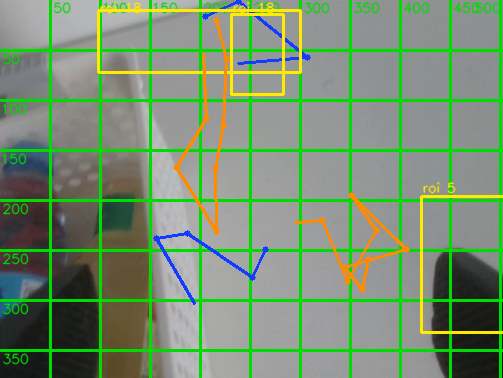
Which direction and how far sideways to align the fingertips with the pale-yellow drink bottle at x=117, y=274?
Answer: Left by 8.6 centimetres
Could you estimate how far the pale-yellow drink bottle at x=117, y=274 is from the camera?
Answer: Roughly 33.5 centimetres
